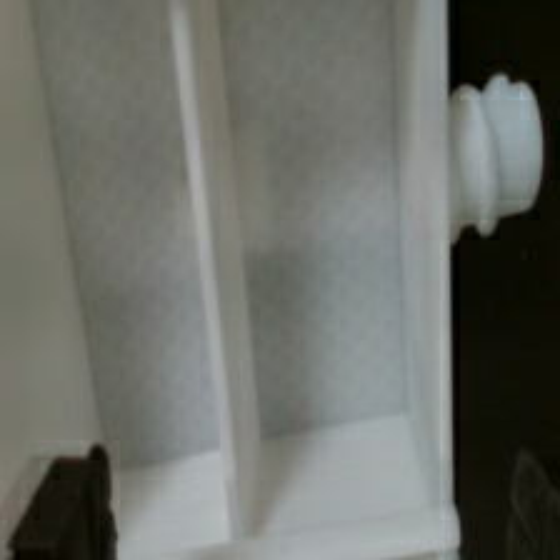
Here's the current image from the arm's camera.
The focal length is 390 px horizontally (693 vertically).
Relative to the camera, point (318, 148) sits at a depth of 142 millimeters.
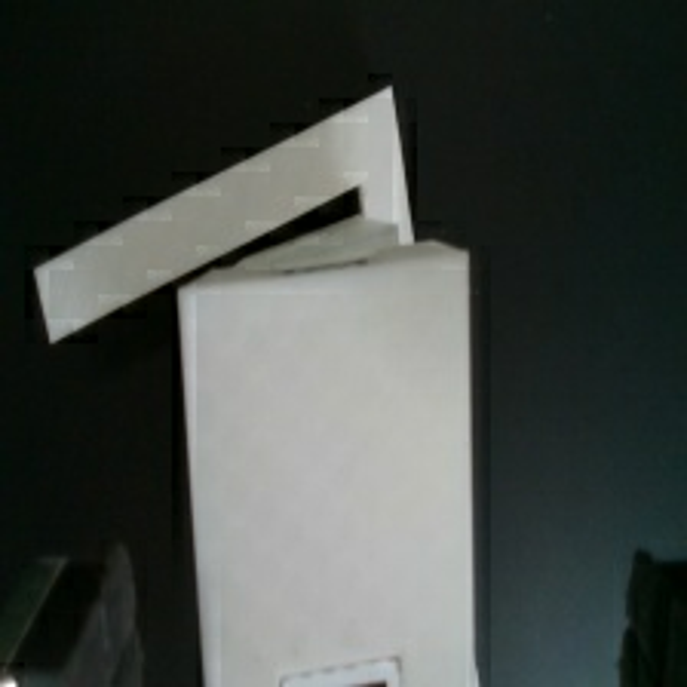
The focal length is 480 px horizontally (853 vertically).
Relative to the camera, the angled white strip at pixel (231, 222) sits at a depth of 223 millimeters.
